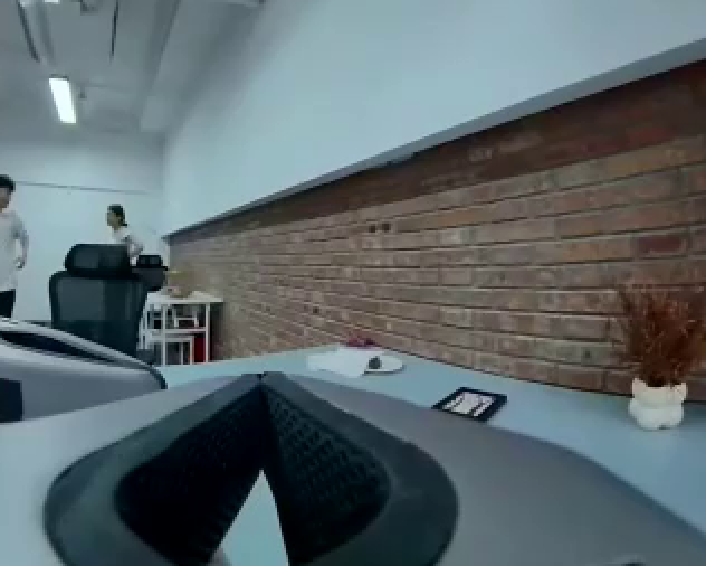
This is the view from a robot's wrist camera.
1. depth from camera for the point at (334, 253)
Measure in metres.
About 1.50 m
2. From the camera, how far is the point at (338, 137)? Measure in metres.
About 1.22 m
3. Work out which of the point at (224, 10) and the point at (421, 41) is closer to the camera.
The point at (421, 41)
4. Depth comparison between the point at (193, 329) and the point at (367, 318): which is farther?
The point at (193, 329)
5. 2 m: is the point at (117, 121) farther than that from the camera? Answer yes or no.
Yes
